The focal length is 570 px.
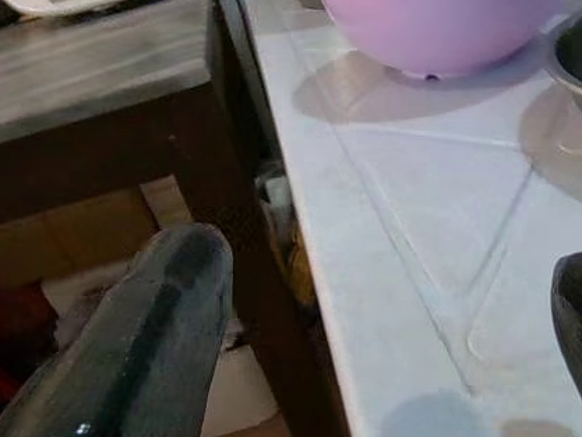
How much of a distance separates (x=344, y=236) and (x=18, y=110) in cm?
37.7

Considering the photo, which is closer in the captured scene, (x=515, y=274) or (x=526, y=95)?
(x=515, y=274)

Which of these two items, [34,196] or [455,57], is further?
[34,196]

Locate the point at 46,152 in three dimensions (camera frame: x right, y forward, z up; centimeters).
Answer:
(-20.4, 50.3, 5.5)

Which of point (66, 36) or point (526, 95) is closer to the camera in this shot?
point (526, 95)

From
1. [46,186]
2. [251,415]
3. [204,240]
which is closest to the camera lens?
[204,240]

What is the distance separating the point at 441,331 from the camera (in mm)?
145

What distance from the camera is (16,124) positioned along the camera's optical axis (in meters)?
0.47

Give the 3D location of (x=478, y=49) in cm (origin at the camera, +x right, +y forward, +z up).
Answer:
(9.1, 27.0, 8.3)

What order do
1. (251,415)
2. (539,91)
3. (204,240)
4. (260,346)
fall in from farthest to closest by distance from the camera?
(251,415), (260,346), (539,91), (204,240)

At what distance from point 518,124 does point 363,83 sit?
118 millimetres

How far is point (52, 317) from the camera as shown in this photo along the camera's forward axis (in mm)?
1171

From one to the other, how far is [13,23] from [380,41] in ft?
2.84

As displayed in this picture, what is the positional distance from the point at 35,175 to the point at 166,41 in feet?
0.57

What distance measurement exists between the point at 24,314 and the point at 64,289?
138mm

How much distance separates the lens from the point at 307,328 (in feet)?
2.44

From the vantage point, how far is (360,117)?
284 mm

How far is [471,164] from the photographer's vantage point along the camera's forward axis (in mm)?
216

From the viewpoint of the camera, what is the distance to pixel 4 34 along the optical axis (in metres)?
0.88

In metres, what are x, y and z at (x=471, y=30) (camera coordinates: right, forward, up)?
(0.085, 0.260, 0.089)

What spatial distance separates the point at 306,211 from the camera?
0.730 ft

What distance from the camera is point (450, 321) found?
147 mm

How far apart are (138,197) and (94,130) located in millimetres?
597
